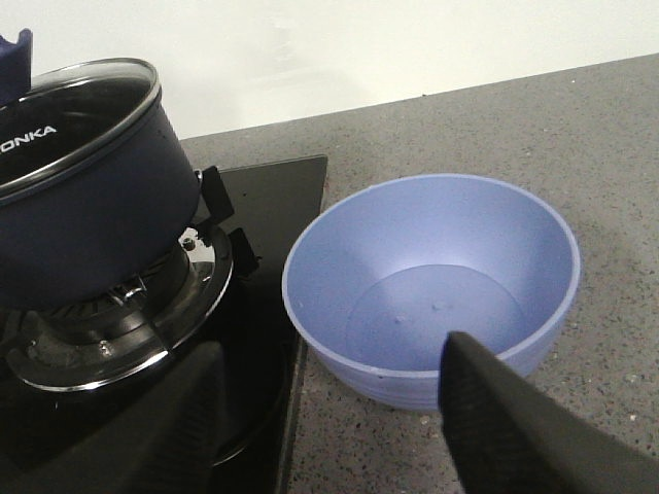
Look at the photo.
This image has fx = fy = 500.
From the camera's point of view, which is nearer: the spot at pixel column 263, row 85 or the spot at pixel column 561, row 365?
=> The spot at pixel column 561, row 365 is nearer.
Which has the lower depth value, the spot at pixel column 330, row 163 or the spot at pixel column 22, row 366?
=> Pretty sure it's the spot at pixel column 22, row 366.
In this picture, how far from the camera is the spot at pixel column 166, row 464?
=> Around 79 millimetres.
Please tell me the depth of the spot at pixel column 465, row 293 as seen from the camera.
=> Estimated at 314 millimetres.
